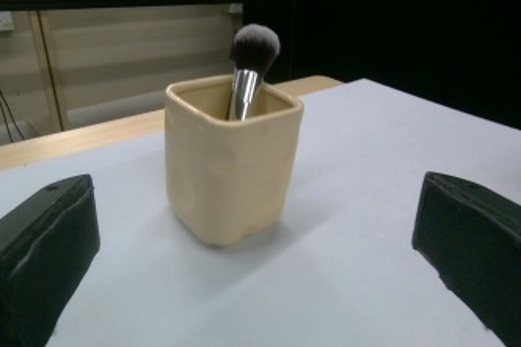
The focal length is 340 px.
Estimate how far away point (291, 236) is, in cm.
28.3
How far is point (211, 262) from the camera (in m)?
0.25
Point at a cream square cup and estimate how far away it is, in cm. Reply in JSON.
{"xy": [229, 157], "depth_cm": 21.4}
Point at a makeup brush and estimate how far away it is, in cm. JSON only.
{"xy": [255, 51], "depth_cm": 25.5}
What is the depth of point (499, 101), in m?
0.87
